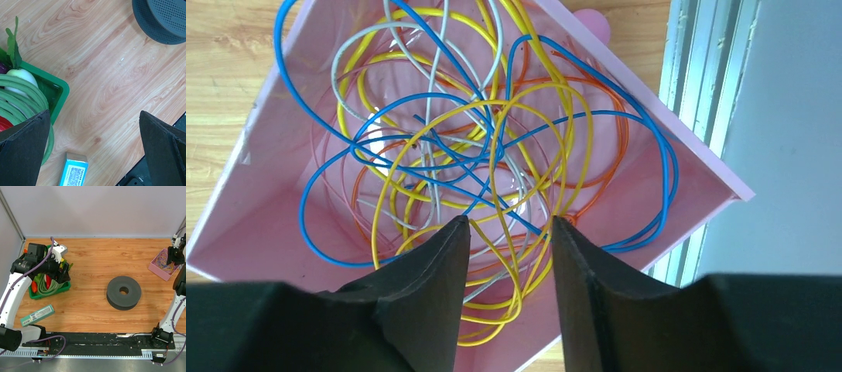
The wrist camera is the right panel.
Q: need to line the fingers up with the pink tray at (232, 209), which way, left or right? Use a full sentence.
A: Relative to the gripper, the pink tray at (232, 209) is on the left.
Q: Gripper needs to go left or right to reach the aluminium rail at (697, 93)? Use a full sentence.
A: Relative to the gripper, the aluminium rail at (697, 93) is on the right.
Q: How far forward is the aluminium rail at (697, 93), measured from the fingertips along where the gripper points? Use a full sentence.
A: The forward distance from the fingertips along the gripper's axis to the aluminium rail at (697, 93) is 98 mm.
